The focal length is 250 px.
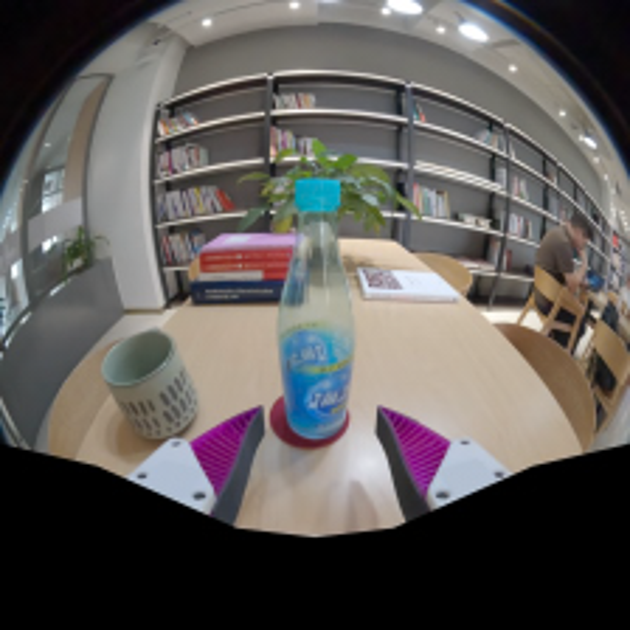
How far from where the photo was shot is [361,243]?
104.0 centimetres

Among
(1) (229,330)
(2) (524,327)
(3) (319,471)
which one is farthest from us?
(2) (524,327)

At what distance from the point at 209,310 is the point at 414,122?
1.986 m

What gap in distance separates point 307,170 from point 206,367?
631 millimetres

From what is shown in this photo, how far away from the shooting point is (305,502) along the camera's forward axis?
16.6cm

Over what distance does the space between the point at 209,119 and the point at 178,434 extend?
2.449 metres

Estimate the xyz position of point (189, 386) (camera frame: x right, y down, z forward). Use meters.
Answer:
(-0.136, 0.078, 0.233)

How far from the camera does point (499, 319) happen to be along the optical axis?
1.946 metres

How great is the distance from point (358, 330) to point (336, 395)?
22.9 centimetres

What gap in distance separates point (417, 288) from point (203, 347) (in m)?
0.471

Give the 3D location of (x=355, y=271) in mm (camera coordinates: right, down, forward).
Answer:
(114, -122, 691)

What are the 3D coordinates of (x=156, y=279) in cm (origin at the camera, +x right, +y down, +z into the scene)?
(-148.4, -32.0, 191.9)

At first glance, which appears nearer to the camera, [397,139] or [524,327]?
[524,327]

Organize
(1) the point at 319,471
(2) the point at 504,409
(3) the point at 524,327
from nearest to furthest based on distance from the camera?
(1) the point at 319,471
(2) the point at 504,409
(3) the point at 524,327

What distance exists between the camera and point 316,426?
0.694 feet

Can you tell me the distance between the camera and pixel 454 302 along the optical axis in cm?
52.0

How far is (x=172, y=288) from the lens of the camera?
7.387 feet

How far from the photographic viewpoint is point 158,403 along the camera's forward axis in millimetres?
185

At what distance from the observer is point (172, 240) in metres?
1.917

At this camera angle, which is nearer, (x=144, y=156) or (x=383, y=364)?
(x=383, y=364)

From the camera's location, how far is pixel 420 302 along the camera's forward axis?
0.518 meters

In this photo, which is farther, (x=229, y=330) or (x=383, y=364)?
(x=229, y=330)

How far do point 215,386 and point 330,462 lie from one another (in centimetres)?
17.6
